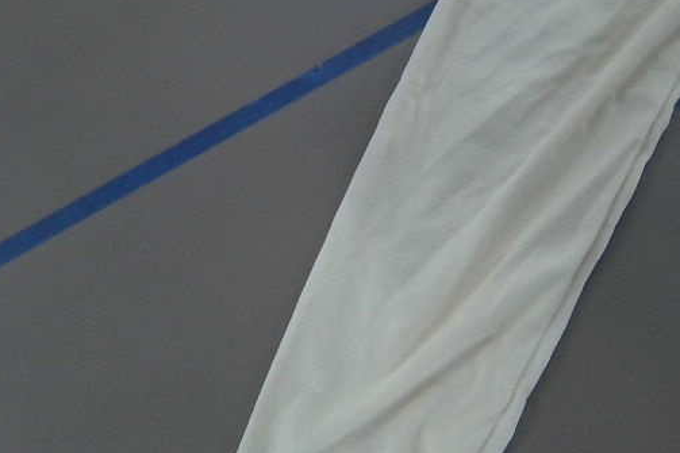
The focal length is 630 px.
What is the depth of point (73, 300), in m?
0.27
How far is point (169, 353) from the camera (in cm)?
26.3
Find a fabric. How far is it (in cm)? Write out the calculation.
Position in the image: (561, 45)
Opposite edges: (362, 157), (588, 273)
Apparent size = sqrt((588 - 362)^2 + (273 - 157)^2) = 254 px
Real size ≈ 10.8 cm
Depth = focal length * real size / apparent size = 630 * 10.8 / 254 = 26.8 cm
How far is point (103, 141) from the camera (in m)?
0.28
